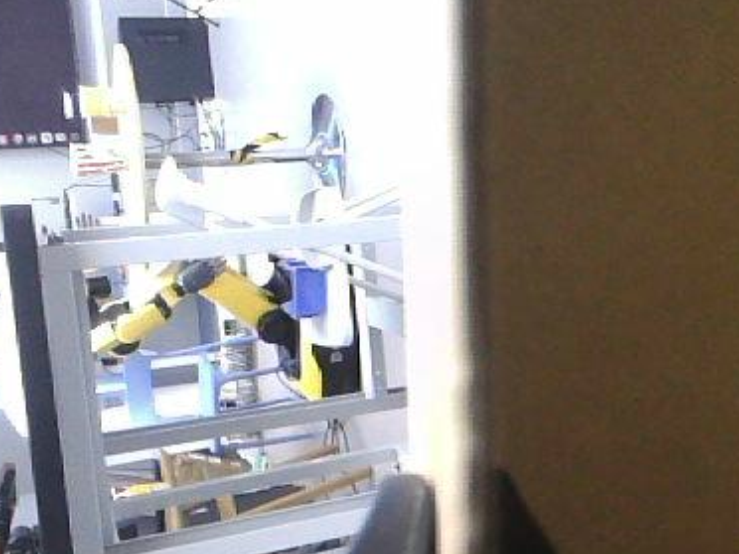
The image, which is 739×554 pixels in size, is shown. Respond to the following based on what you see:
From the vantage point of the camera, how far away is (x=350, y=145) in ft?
12.082

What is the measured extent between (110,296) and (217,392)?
62.9 centimetres

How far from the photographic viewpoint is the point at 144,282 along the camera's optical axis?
3.960 meters

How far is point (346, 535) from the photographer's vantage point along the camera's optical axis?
203.6 cm

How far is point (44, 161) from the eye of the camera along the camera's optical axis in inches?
211.32

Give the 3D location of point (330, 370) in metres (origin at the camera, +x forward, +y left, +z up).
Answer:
(3.496, 0.136, -0.332)

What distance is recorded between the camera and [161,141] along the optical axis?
5.357 m

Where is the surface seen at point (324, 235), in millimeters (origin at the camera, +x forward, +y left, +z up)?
(1935, 87, 82)

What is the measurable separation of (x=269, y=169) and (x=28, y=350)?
2945 mm

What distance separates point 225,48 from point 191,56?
0.899 feet

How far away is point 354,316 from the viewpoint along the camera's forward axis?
2720 mm

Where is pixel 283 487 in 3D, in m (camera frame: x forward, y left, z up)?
(3.350, 0.290, -0.715)

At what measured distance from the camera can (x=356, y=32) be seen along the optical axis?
3.537 metres

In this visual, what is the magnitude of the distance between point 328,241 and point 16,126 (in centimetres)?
384.4

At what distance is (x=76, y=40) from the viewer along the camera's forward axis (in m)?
5.358

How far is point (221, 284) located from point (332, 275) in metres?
1.352

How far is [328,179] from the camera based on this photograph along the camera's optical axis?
3.953 meters

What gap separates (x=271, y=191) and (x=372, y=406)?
1665mm
